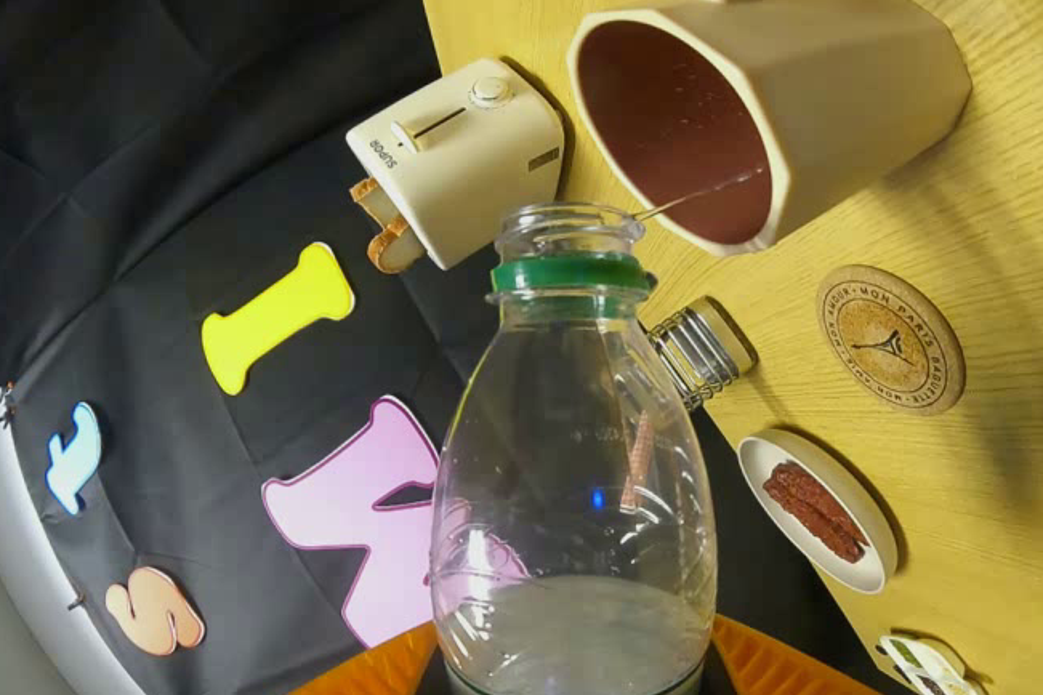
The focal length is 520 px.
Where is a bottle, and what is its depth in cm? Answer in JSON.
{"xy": [574, 562], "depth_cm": 8.7}
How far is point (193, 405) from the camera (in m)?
0.689
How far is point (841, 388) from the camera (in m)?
0.299
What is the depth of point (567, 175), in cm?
45.2
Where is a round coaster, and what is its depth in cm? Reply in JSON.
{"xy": [886, 330], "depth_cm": 21.8}
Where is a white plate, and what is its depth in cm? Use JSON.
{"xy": [773, 445], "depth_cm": 38.6}
